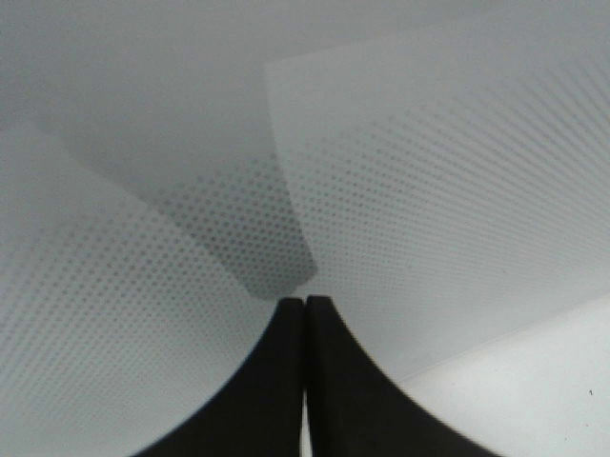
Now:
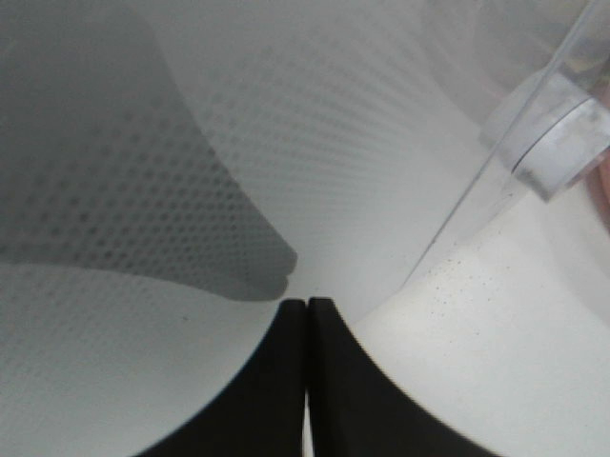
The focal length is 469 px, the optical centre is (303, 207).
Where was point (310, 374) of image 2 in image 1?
on the gripper
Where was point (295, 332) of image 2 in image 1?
on the gripper
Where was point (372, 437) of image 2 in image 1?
on the gripper
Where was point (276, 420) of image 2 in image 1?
on the gripper
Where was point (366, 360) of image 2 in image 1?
on the gripper
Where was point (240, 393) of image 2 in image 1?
on the gripper
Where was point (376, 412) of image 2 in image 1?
on the gripper
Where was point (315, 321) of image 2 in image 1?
on the gripper
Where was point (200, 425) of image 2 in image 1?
on the gripper
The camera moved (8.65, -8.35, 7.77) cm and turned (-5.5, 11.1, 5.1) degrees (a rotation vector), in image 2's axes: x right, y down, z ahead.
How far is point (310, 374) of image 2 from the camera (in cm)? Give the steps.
Same point in image 1: it moves with the camera, so can't triangulate
Depth ~ 9.7 cm
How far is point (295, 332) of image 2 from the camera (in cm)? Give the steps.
Same point in image 1: it moves with the camera, so can't triangulate
Depth ~ 9.6 cm
